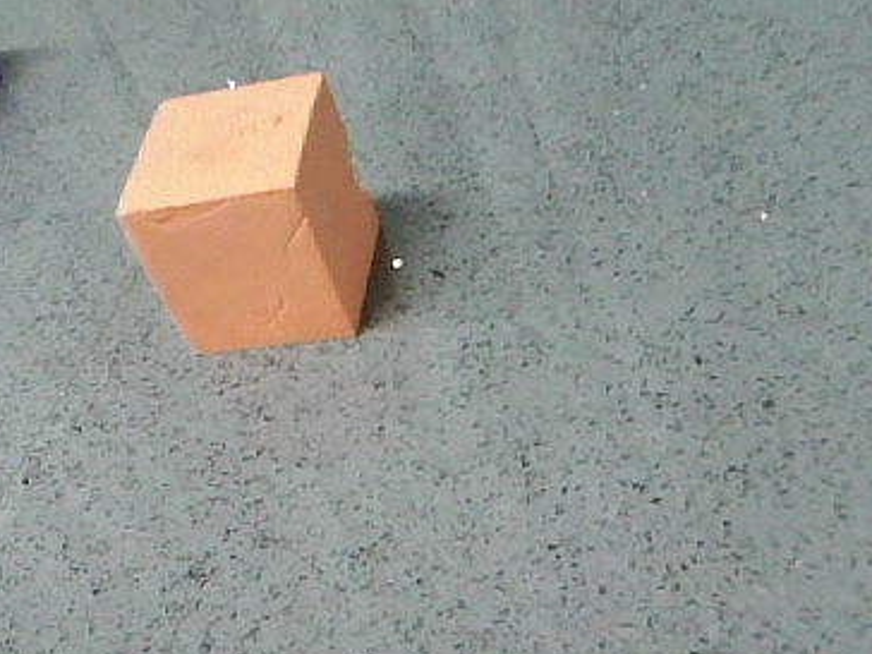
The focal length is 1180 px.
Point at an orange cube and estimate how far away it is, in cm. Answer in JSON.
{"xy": [245, 209], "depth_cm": 35.6}
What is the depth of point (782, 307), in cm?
35.0
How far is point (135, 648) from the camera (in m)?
0.331
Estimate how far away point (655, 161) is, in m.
0.410
